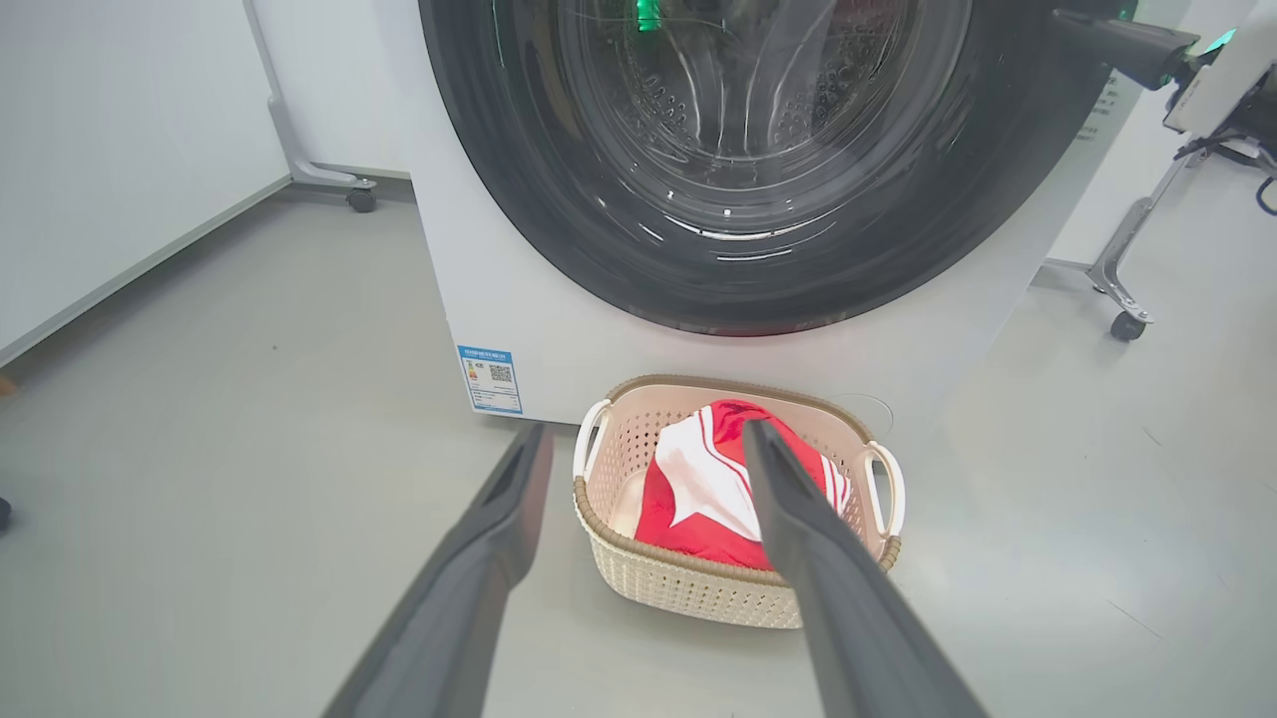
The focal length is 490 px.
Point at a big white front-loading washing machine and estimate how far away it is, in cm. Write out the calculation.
Location: (742, 195)
Opposite edges: (424, 228), (1059, 228)
Size in pixels = 1059 - 424 = 635 px
Actual size ≈ 58.0 cm
Distance = focal length * actual size / size in pixels = 490 * 58.0 / 635 = 44.8 cm
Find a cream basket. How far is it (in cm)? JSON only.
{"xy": [684, 584], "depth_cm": 40.3}
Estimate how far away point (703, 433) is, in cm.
45.6
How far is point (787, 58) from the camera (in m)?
0.383
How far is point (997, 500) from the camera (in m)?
0.685
